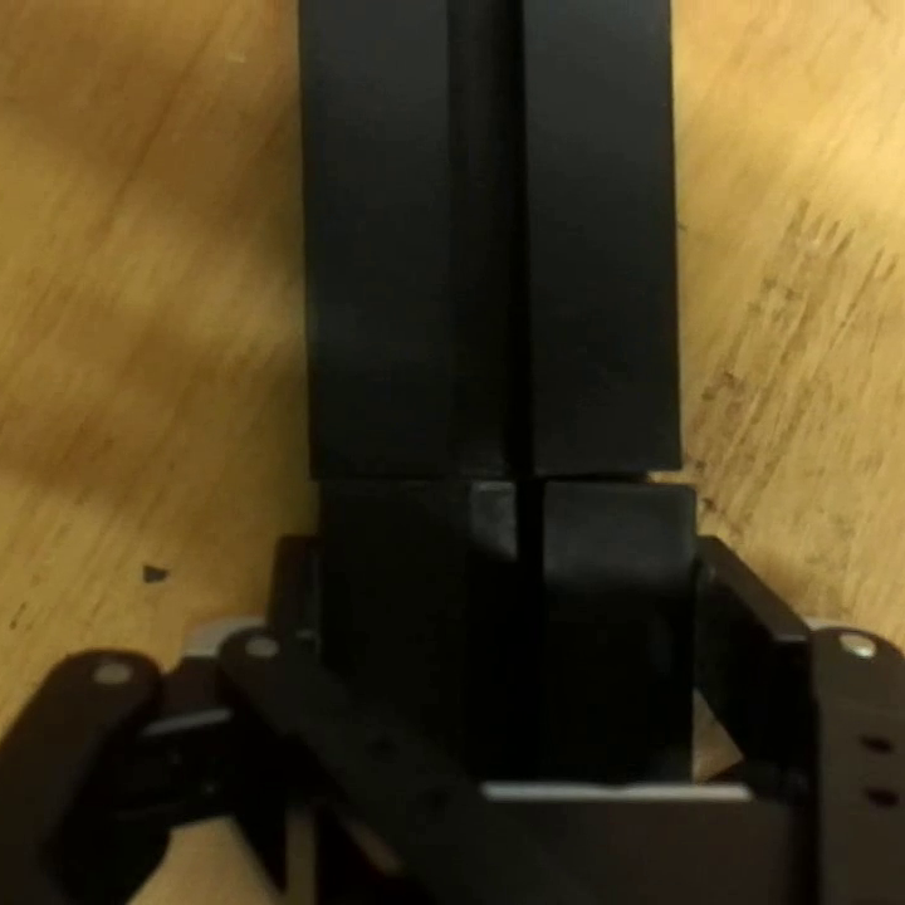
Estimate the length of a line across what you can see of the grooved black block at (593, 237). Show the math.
Actual size ≈ 2.6 cm
Edge pixels: (529, 239), (674, 235)
Size in pixels = √((674 - 529)² + (239 - 235)²) = 145 px
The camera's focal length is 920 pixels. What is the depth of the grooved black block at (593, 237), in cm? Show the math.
Distance from the camera = focal length · actual size / size in pixels = 920 · 2.6 / 145 = 16.5 cm
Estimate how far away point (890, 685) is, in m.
0.114
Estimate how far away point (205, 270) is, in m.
0.171
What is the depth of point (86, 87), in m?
0.170
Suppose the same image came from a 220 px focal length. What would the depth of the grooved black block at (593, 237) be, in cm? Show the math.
Distance from the camera = focal length · actual size / size in pixels = 220 · 2.6 / 145 = 3.9 cm
